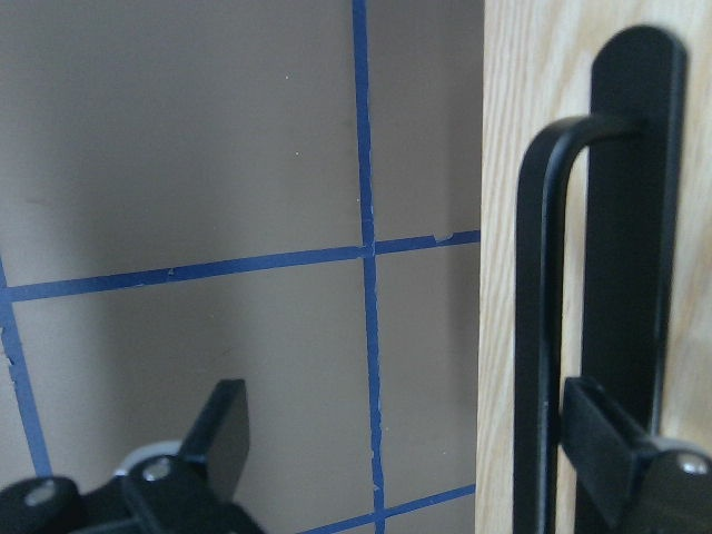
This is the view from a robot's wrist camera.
is the gripper right of the handle bar at pixel (540, 334)

No.

The handle bar at pixel (540, 334) relative to the end effector axis, up/down, as seen from the wrist camera? Tell me briefly.

Should be 2.4 centimeters up.

Report the depth value at the handle bar at pixel (540, 334). Tell me briefly.

About 13.9 centimeters from the camera.

